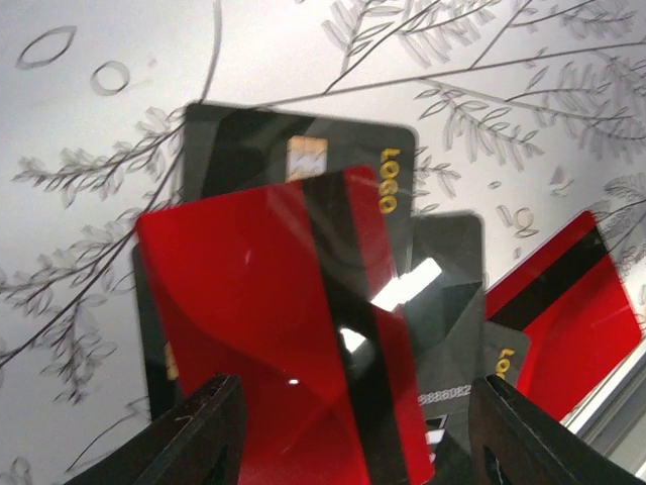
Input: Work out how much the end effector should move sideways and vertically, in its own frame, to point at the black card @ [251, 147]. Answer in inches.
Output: left by 0.9 in, up by 2.0 in
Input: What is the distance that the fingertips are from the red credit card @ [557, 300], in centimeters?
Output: ~7.3 cm
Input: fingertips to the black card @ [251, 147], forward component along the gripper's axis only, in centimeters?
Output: ~2.3 cm
